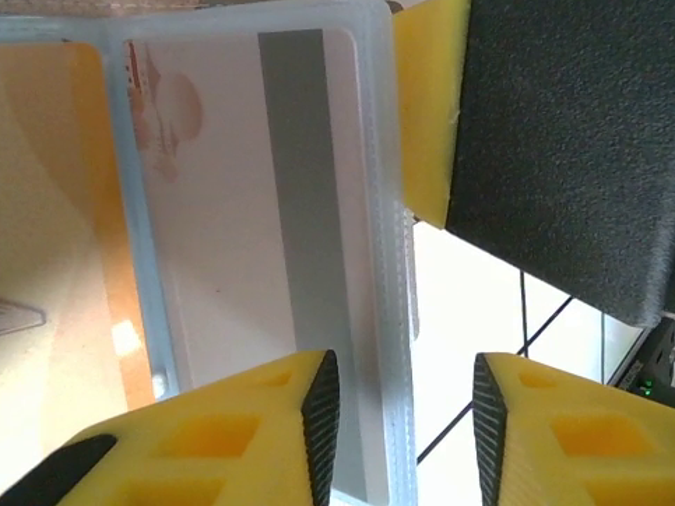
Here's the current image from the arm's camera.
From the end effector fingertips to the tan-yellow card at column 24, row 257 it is 71 mm.
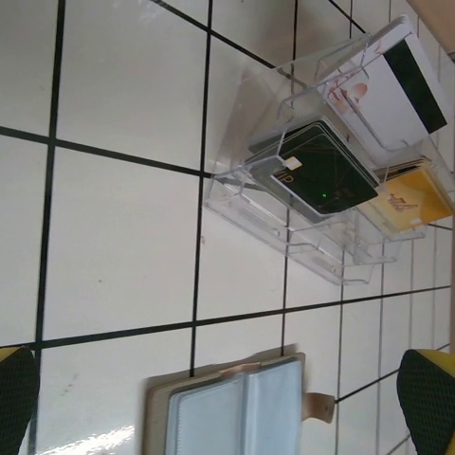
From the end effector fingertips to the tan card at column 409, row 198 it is 263 mm.
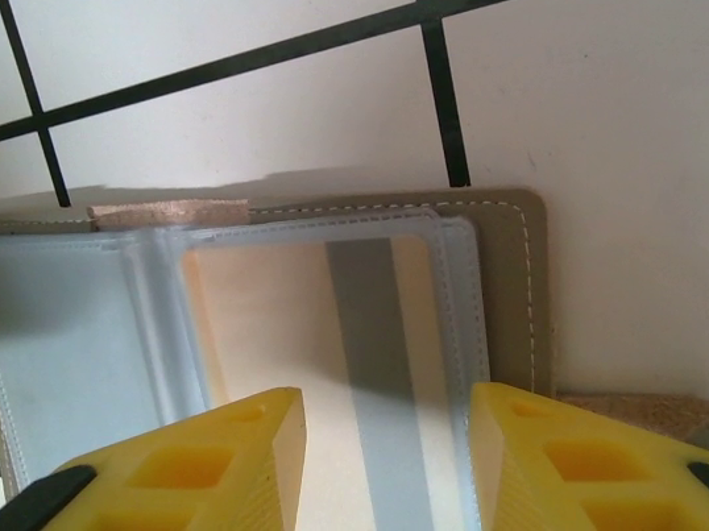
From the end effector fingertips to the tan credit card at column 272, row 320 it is 34 mm.
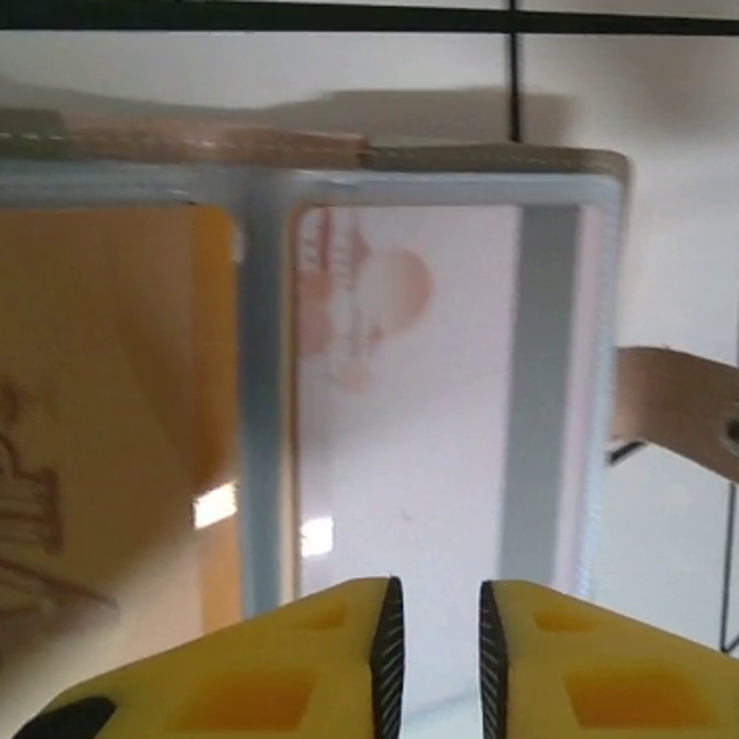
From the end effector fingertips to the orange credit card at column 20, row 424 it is 53 mm.
